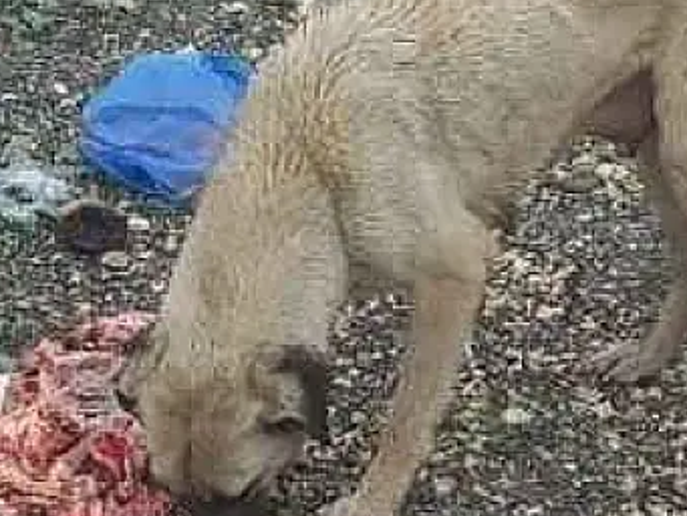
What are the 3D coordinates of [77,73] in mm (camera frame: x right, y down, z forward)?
(-1141, -796, 8552)

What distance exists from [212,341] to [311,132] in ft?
2.45

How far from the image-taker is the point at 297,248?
18.4 ft

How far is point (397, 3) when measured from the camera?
616 centimetres

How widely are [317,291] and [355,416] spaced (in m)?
1.16

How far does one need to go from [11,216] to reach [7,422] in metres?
1.41

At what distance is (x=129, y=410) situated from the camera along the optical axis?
570 centimetres

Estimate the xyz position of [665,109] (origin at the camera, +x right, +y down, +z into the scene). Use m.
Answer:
(0.97, -0.45, 6.31)

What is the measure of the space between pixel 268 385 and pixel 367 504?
883mm

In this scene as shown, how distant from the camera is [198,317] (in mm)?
5463

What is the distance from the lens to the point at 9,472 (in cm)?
615

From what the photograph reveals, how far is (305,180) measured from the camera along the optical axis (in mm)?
5704

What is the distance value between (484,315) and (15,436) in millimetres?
1840

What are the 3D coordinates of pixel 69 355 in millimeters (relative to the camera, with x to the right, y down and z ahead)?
(-928, 330, 6721)

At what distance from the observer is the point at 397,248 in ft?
19.1

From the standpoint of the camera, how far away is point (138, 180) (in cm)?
776

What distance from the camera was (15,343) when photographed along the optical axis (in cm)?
693

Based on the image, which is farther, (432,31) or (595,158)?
(595,158)

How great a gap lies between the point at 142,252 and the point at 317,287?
1951 millimetres
